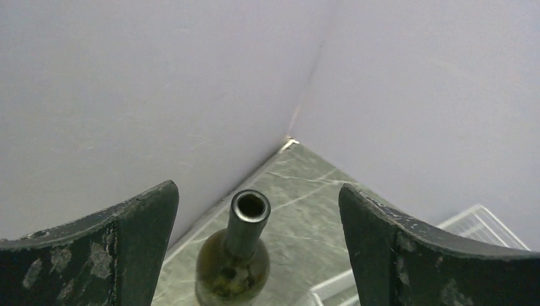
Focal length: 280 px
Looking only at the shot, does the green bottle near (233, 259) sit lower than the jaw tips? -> yes
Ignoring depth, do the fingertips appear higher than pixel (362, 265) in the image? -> yes
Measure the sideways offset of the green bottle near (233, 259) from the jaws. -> left: 27 mm
